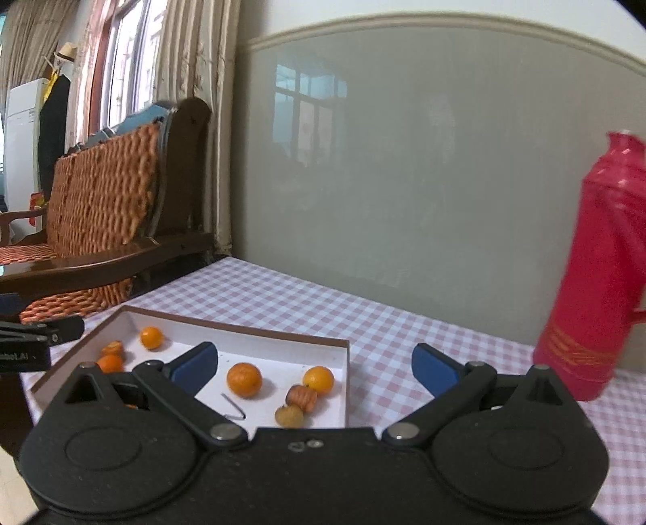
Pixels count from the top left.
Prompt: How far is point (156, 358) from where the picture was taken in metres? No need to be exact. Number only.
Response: 0.35

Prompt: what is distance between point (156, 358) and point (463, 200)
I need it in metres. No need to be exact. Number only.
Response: 0.53

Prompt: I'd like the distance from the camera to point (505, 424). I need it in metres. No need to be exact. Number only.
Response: 0.05

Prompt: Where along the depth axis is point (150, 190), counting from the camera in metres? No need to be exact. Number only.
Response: 0.61

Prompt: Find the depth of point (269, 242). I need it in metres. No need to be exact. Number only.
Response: 0.71

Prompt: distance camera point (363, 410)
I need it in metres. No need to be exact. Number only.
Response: 0.31

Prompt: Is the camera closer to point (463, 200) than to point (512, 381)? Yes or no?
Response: No.

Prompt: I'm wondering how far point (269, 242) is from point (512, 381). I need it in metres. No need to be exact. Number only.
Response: 0.67

